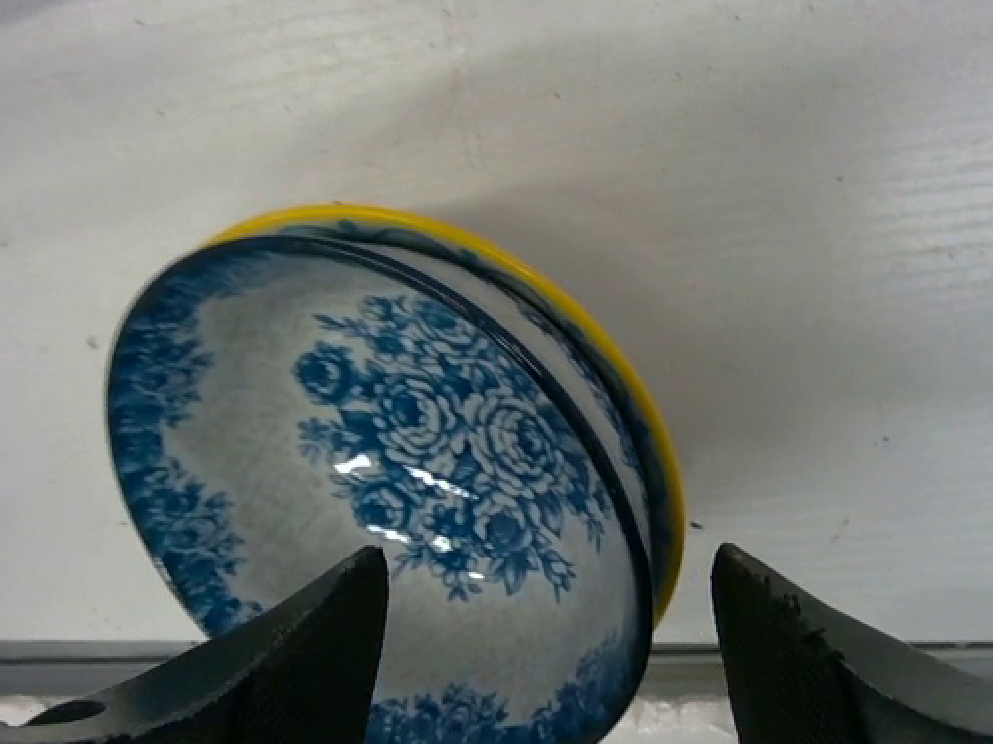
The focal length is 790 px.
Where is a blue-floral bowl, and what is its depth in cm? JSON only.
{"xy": [318, 401], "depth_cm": 17.7}
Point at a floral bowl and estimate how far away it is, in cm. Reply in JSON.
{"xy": [393, 232], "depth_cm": 13.6}
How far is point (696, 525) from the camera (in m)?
0.21
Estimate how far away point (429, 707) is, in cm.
17.9
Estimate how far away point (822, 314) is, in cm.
17.6
